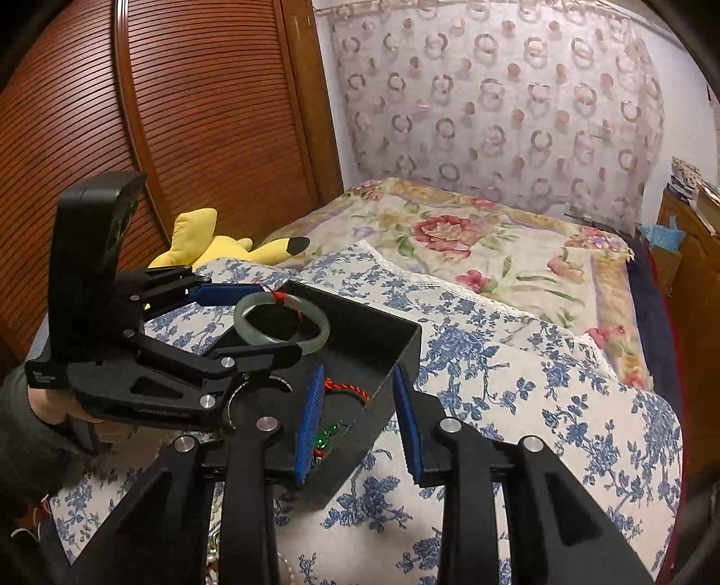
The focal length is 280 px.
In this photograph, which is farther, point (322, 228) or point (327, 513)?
point (322, 228)

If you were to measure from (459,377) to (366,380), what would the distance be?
0.245ft

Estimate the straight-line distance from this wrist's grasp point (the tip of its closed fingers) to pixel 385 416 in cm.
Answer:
6.1

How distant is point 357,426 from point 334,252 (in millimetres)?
650

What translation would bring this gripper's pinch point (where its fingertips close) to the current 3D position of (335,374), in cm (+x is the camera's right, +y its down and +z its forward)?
(-2.1, 2.2, 9.6)

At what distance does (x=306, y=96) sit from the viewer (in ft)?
3.25

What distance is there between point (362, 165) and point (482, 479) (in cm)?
231.4

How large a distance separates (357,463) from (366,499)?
2.6cm

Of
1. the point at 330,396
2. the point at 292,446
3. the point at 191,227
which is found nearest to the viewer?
the point at 292,446

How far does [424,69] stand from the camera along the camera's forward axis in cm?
129.7

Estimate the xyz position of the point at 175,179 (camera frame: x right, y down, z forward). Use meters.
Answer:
(-0.583, -0.396, 0.675)

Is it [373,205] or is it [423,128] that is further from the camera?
[423,128]

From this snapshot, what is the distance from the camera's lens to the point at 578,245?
78.1 centimetres

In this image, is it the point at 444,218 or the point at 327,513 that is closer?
the point at 327,513

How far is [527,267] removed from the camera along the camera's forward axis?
2.449ft

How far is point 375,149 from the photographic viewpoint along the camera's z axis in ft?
6.25

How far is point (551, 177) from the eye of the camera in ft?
4.37

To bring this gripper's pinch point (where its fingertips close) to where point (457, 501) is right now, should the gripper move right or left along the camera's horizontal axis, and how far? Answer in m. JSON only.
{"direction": "right", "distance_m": 0.022}

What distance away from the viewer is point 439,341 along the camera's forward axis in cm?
23.8

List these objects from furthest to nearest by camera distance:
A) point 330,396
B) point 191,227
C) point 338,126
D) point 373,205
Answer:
1. point 338,126
2. point 373,205
3. point 191,227
4. point 330,396

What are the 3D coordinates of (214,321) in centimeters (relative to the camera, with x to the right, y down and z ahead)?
(-17.3, 2.2, 30.2)

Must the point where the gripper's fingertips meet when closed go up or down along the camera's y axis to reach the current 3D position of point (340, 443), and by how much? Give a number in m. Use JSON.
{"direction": "down", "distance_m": 0.034}

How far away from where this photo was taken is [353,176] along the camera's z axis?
2146 millimetres

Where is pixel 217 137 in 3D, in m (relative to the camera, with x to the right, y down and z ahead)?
(-0.492, -0.578, 0.747)

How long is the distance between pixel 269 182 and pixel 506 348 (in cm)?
108.3

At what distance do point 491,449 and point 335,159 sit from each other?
230.4 centimetres

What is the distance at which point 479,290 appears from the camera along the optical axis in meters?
0.69
